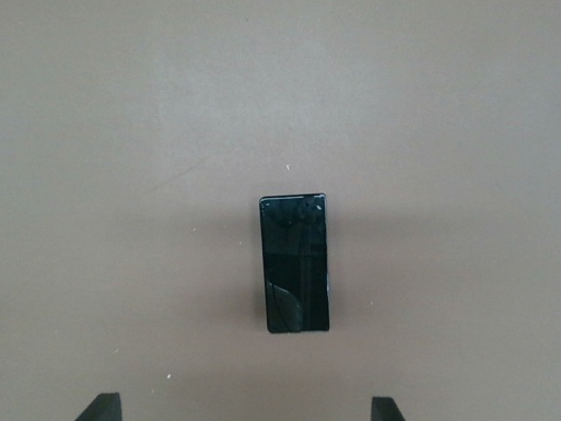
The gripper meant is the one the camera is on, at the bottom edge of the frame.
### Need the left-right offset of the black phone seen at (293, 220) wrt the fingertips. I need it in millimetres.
Around 30 mm right.

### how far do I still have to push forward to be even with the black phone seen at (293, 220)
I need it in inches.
About 11.8 in, forward only.

